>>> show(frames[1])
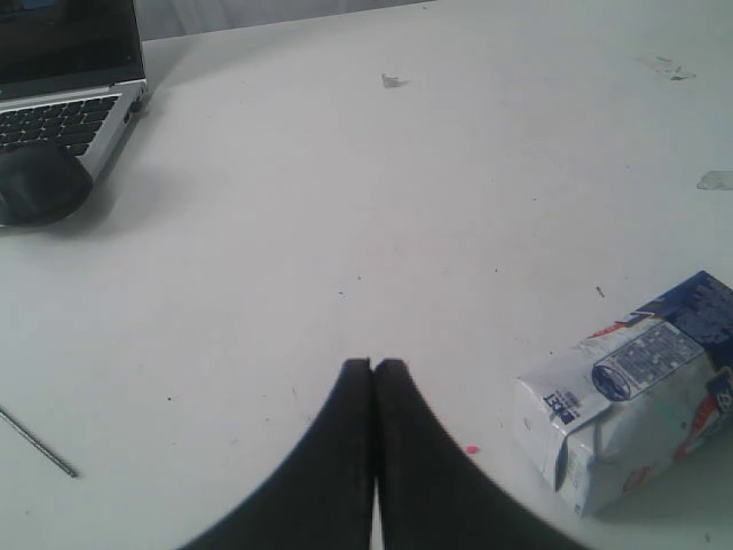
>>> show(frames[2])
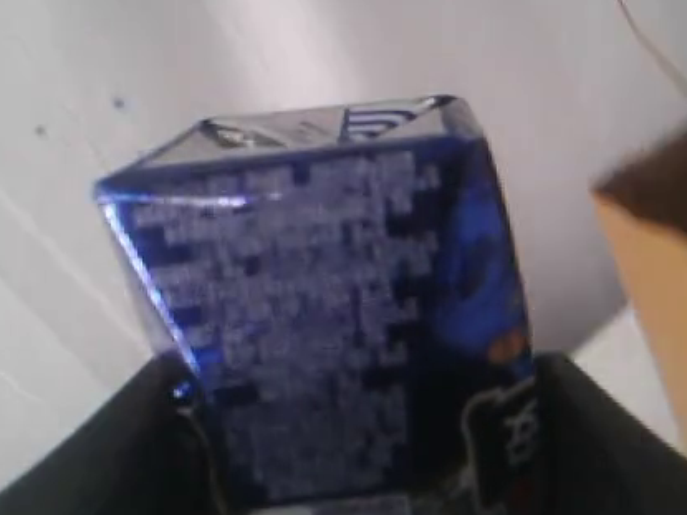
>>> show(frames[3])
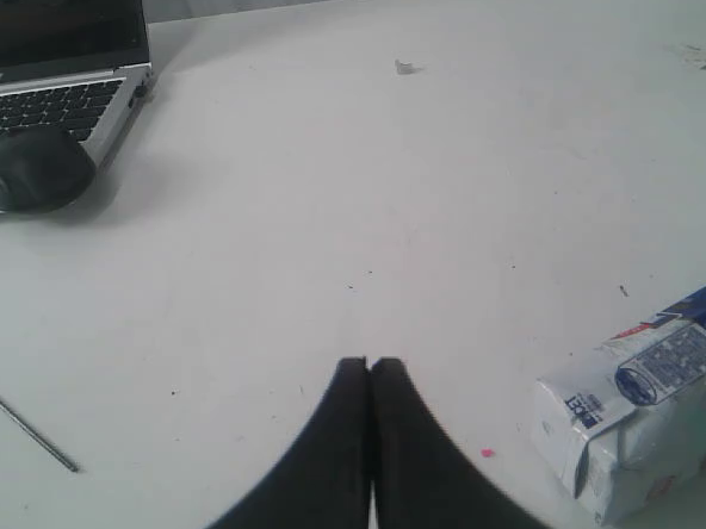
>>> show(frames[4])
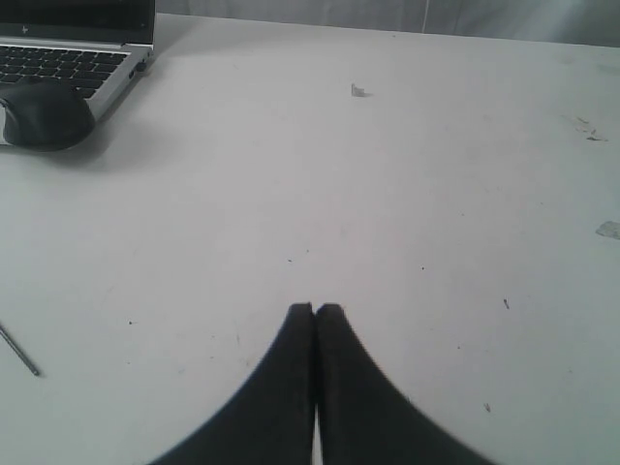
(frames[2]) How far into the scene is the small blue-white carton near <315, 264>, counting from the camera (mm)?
Approximately 85 millimeters
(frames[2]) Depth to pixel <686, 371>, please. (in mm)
Approximately 426 millimeters
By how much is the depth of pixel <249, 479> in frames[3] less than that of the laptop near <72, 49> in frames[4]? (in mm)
262 millimeters
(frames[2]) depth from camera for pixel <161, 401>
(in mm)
Approximately 101 millimeters
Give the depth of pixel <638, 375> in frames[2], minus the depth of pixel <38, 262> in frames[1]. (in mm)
307 millimeters
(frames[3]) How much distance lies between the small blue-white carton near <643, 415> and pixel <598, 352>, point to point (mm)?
Approximately 27 millimeters
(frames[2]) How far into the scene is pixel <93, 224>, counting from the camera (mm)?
Approximately 629 millimeters
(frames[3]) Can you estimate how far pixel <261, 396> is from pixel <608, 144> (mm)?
Approximately 278 millimeters
